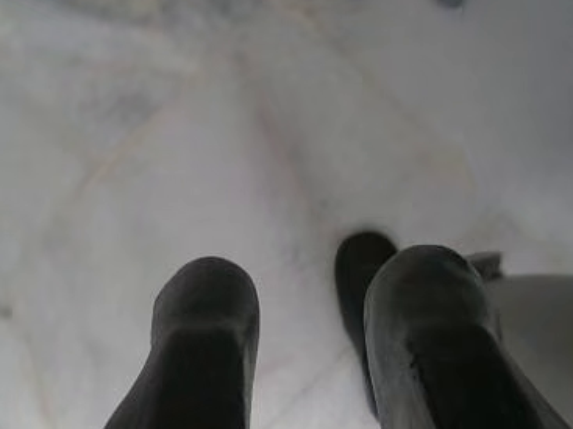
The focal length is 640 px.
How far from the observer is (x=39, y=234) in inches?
24.04

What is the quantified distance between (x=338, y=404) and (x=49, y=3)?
47.3 cm

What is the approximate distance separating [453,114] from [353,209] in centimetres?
12.5

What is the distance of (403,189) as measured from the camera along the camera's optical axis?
1.961 ft

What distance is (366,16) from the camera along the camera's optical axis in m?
0.61

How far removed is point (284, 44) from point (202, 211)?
0.17 metres

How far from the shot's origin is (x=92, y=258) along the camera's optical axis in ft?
2.00

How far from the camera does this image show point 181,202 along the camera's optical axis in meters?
0.60

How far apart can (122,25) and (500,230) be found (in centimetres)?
40.5

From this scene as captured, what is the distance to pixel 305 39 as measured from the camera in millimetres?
602

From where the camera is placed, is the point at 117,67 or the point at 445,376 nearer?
the point at 445,376

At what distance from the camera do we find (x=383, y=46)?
23.72 inches

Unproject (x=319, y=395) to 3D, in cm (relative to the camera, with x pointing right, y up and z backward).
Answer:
(3.1, -17.3, -60.0)

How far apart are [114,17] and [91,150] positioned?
0.423ft

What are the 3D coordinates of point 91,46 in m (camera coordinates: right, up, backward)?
(-0.188, 0.162, -0.620)

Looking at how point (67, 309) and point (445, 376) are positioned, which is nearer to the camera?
point (445, 376)

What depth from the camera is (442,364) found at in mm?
70

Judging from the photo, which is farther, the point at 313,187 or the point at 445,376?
the point at 313,187

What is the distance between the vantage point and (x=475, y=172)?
23.47 inches

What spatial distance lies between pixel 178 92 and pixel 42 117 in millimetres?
133

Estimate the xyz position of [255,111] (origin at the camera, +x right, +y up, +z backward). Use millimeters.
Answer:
(-30, 95, -602)
